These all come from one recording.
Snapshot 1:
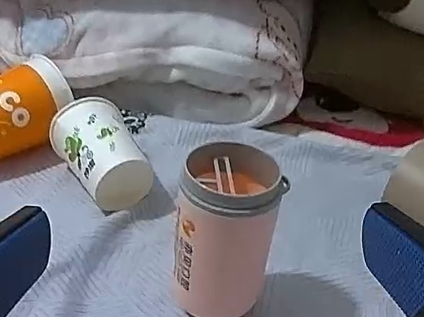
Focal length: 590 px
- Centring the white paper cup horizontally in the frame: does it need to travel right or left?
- right
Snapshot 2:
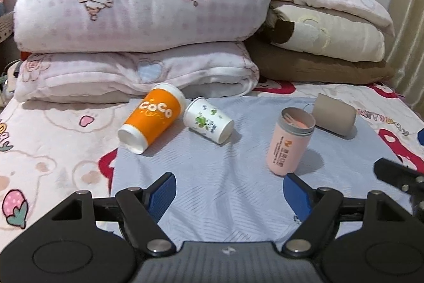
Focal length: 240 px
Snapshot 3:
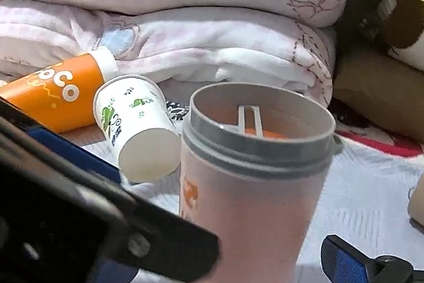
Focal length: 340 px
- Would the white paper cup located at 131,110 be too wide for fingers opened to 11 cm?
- no
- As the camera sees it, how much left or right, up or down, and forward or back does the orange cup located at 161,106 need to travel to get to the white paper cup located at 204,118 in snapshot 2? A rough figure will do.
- right 8 cm; down 2 cm; forward 1 cm
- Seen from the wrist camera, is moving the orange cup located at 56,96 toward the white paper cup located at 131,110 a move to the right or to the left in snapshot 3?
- right
